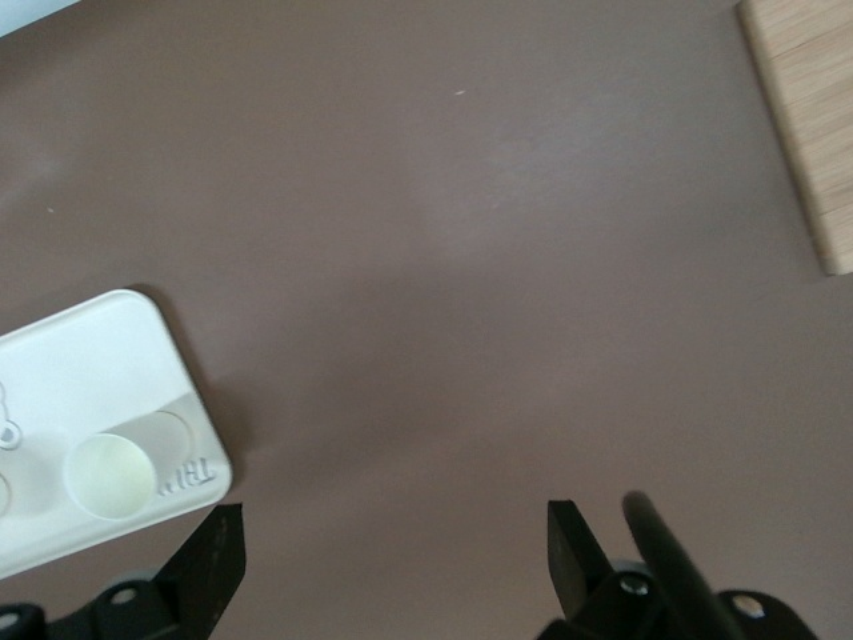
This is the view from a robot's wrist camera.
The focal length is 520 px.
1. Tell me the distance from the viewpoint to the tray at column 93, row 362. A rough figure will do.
approximately 49 cm
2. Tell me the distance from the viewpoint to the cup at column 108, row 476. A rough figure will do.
approximately 44 cm
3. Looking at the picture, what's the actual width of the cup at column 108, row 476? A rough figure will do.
approximately 7 cm
